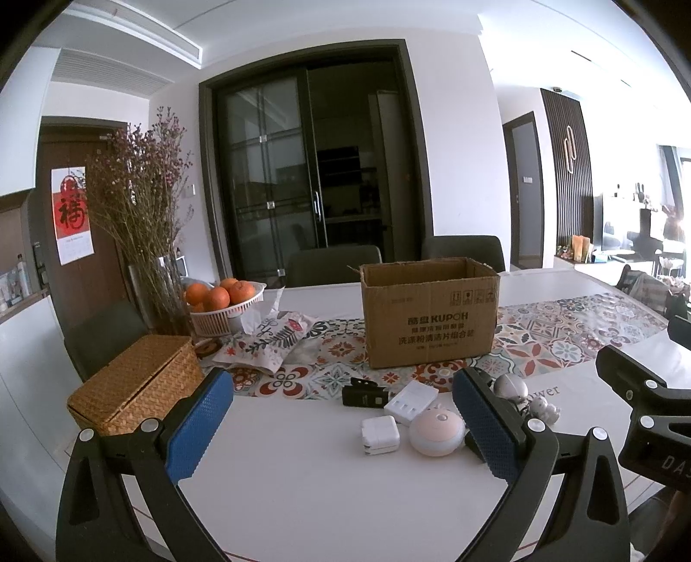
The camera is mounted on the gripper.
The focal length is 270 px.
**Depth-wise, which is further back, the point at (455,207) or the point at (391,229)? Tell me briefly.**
The point at (391,229) is more distant.

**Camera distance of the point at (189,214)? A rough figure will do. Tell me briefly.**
It's 175 centimeters away.

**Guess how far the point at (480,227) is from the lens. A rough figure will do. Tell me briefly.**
I'd say 160 centimeters.

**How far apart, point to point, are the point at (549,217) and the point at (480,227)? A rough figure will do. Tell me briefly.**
Estimated: 168 centimeters.

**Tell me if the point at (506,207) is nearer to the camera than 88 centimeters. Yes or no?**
no

